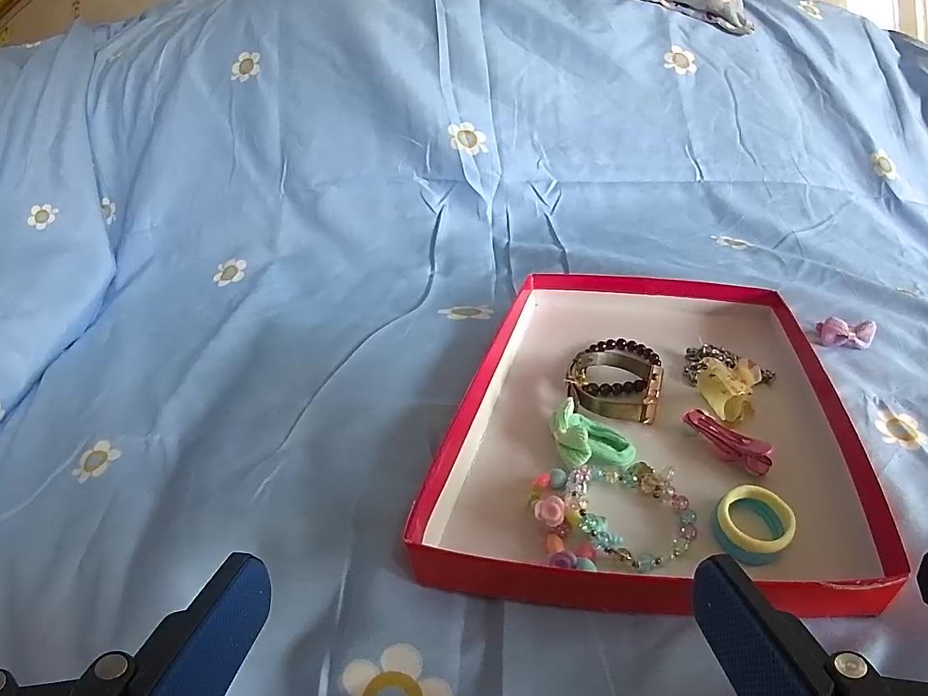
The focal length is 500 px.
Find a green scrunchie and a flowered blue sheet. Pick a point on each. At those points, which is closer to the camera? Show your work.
Green scrunchie: at (584, 439), depth ~ 24.7 cm
Flowered blue sheet: at (189, 269), depth ~ 55.7 cm
Depths: 24.7 < 55.7
Answer: green scrunchie
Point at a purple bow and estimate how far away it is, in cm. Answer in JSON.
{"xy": [833, 332], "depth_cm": 31.3}
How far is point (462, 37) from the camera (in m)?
0.50
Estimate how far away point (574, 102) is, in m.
0.53
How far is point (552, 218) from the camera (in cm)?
54.0
